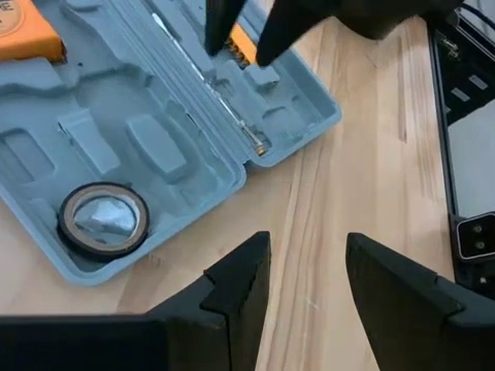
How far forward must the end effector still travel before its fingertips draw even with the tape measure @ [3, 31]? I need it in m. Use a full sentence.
The tape measure @ [3, 31] lies ahead of the gripper tips, along the gripper axis, by 0.105 meters.
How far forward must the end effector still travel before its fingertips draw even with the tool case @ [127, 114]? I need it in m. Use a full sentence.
The tool case @ [127, 114] lies ahead of the gripper tips, along the gripper axis, by 0.128 meters.
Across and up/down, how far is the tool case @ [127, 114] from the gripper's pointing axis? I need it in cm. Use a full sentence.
Aligning the claw with the tool case @ [127, 114] in gripper coordinates takes 11.5 centimeters left and 2.6 centimeters up.
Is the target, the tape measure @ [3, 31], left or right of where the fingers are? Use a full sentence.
The lateral correction needed for the tape measure @ [3, 31] is to the left.
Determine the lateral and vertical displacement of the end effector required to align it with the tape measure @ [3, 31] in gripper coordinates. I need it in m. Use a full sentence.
To line the gripper up with the tape measure @ [3, 31] in its own frame, it should move 0.167 meters left and 0.075 meters up.
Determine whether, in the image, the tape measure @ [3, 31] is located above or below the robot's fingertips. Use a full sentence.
The tape measure @ [3, 31] appears above the robot's fingertips in the image.
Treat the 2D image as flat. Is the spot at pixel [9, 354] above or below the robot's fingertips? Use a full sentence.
In the 2D image, the spot at pixel [9, 354] is below the robot's fingertips.
